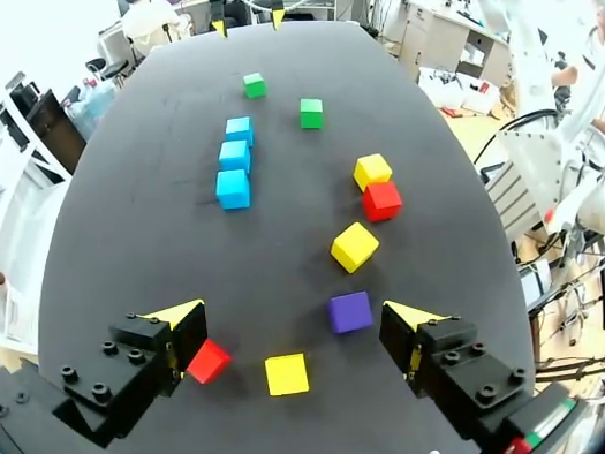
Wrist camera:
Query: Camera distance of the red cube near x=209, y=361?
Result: 0.164 metres
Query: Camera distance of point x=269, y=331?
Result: 0.204 metres
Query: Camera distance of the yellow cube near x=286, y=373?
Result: 0.163 metres
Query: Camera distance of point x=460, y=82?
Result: 1.458 metres
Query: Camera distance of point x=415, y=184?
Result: 0.279 metres
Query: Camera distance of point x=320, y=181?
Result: 0.279 metres
